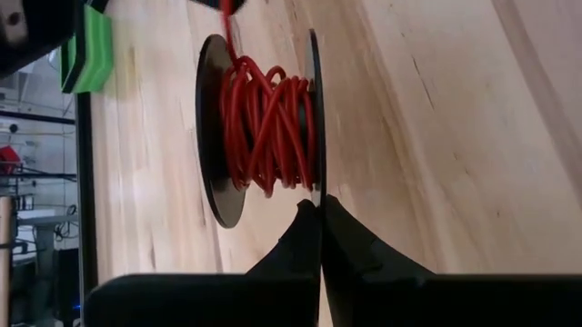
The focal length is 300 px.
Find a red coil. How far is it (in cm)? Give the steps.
Location: (267, 158)
Edge pixels: (220, 101), (306, 91)
Span in the image = √((306 - 220)² + (101 - 91)²) = 87 px
Actual span ≈ 3.2 cm
Distance = focal length · actual span / span in the image = 300 · 3.2 / 87 = 11.0 cm
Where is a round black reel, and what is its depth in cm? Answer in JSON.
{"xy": [225, 196], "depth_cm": 11.1}
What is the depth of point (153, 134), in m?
0.351
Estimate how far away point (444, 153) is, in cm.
13.2
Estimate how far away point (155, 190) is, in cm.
34.0
